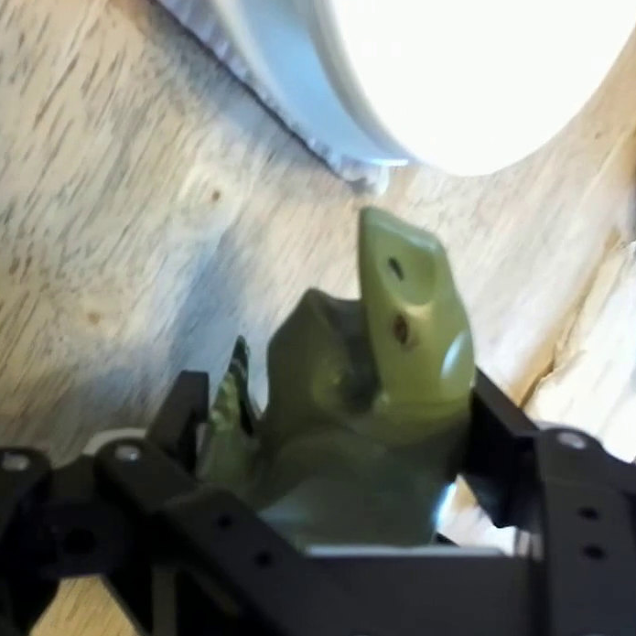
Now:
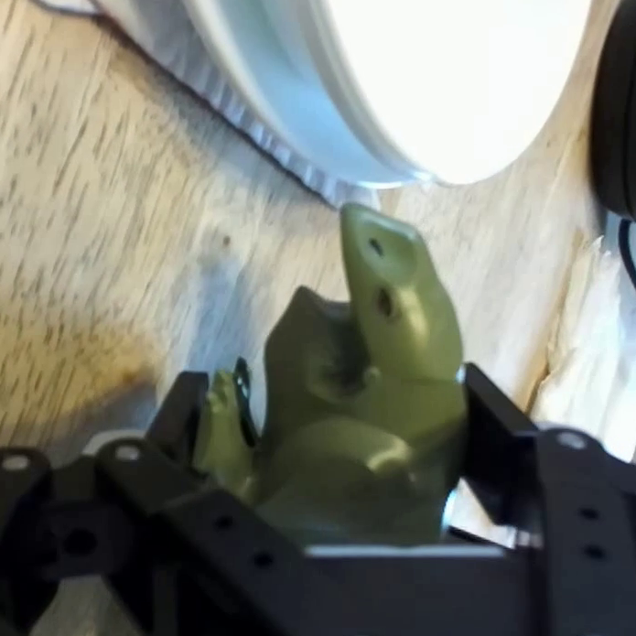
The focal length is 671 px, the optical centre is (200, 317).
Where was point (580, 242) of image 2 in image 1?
[614, 242]
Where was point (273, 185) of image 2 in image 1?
[275, 144]
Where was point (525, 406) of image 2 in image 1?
[520, 400]
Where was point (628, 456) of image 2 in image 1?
[630, 457]
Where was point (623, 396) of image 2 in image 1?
[633, 402]
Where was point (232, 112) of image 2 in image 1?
[237, 66]
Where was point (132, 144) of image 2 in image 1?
[125, 85]
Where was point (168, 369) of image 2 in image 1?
[137, 314]
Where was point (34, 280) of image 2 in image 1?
[4, 211]
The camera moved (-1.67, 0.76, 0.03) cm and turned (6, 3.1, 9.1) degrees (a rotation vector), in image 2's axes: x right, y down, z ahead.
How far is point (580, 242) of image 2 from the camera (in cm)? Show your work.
In image 1: (614, 242)
Lens distortion: small
With the camera's turn undone = (614, 242) rotated by (-6, -3.1, -9.1) degrees = (551, 255)
Disparity in x = 551 − 580 = -29 px
Pixels from centre = 551 − 200 = 351 px
Depth = (focal length × move right − pixels from centre × move ahead) ÷ disparity = (671 × (-1.67) − 351 × 0.03) ÷ (-29) = (-1120.57 − 10.53) ÷ (-29) = -1131.1 ÷ (-29) = 39.0 cm
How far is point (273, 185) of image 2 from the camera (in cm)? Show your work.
In image 1: (275, 144)
Lens distortion: small
With the camera's turn undone = (275, 144) rotated by (-6, -3.1, -9.1) degrees = (215, 211)
Disparity in x = 215 − 273 = -58 px
Pixels from centre = 215 − 200 = 15 px
Depth = (focal length × move right − pixels from centre × move ahead) ÷ disparity = (671 × (-1.67) − 15 × 0.03) ÷ (-58) = (-1120.57 − 0.45) ÷ (-58) = -1121.02 ÷ (-58) = 19.3 cm
